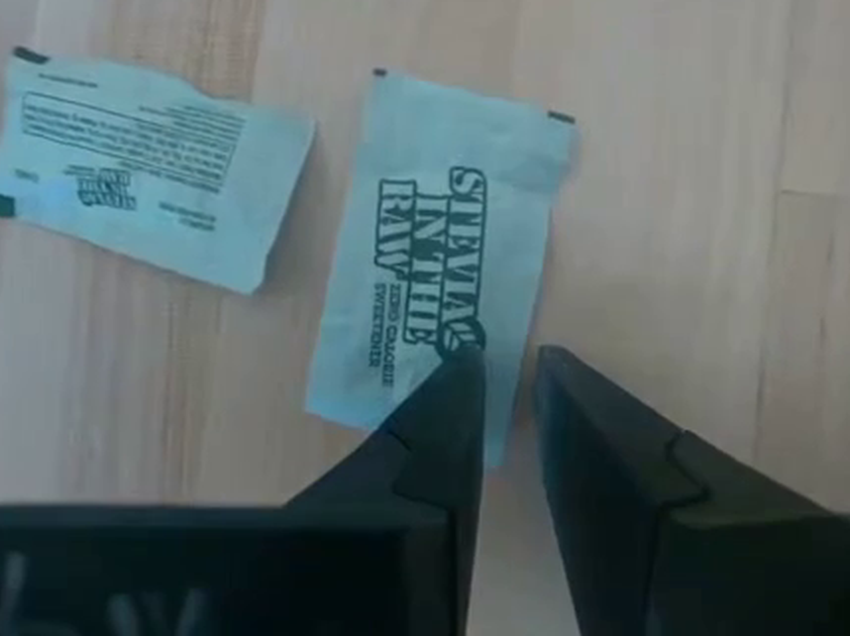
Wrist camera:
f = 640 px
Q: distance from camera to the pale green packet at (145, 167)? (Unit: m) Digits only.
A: 0.112
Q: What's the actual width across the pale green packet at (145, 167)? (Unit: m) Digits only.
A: 0.032
